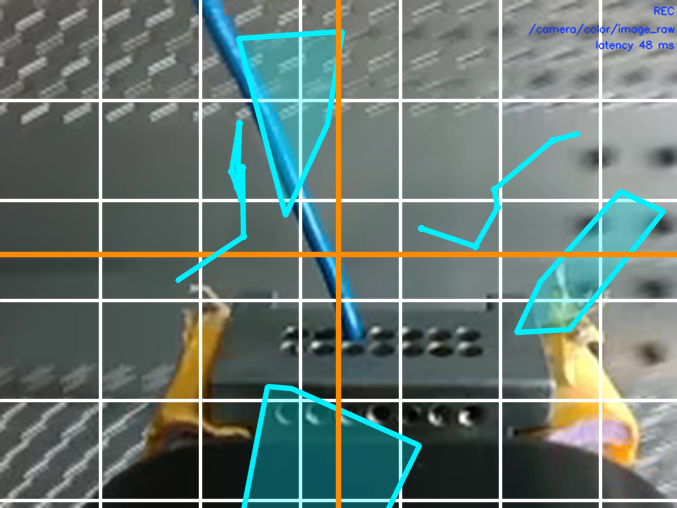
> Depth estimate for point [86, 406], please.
0.450 meters from the camera.
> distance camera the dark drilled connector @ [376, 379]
It's 0.111 meters away.
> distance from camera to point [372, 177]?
Roughly 0.419 meters from the viewpoint.
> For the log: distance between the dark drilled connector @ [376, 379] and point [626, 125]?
My estimate is 0.327 meters.
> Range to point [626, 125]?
That's 0.404 meters.
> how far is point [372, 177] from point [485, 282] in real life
The distance is about 0.072 meters.
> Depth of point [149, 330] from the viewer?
0.441 meters.
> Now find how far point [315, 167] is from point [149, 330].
Somewhere around 0.114 meters.
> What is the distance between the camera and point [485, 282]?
Looks like 0.423 meters.
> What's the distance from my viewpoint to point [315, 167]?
Around 0.421 meters.
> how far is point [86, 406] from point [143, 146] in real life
About 0.132 meters apart.
